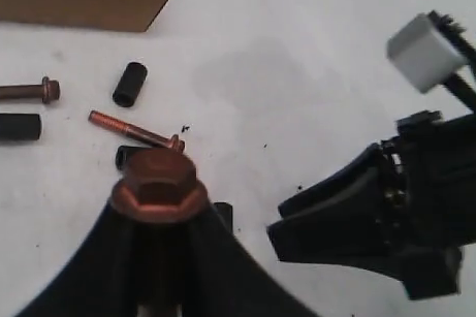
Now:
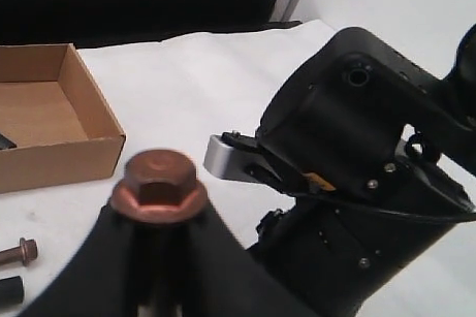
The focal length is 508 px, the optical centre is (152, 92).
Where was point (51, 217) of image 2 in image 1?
[77, 60]
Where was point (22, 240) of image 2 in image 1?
[45, 78]
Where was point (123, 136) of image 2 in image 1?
out of view
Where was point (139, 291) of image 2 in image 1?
on the gripper
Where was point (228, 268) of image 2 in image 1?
on the gripper
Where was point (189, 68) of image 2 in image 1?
out of view
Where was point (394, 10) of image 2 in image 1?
out of view
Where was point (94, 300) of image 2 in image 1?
on the gripper
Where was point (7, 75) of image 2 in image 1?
out of view
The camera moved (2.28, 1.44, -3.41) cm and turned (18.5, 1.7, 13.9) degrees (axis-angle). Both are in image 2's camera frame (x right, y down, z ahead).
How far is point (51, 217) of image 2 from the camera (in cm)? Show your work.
Match in image 1: (77, 60)
Lens distortion: small
With the camera's turn undone = (77, 60) rotated by (-18.5, -1.7, -13.9) degrees = (73, 248)
Shift in y = 248 - 217 = 31 px
Pixels from centre = 248 - 92 = 156 px
Depth = (focal length * move down - pixels from centre * move ahead) / shift = (508 * 1.44 - 156 * (-3.41)) / 31 = (731.52 - (-531.96)) / 31 = 1263.48 / 31 = 40.8 cm
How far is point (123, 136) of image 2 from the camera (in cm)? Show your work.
Match in image 1: out of view, so can't triangulate
Estimated depth ≈ 43.4 cm
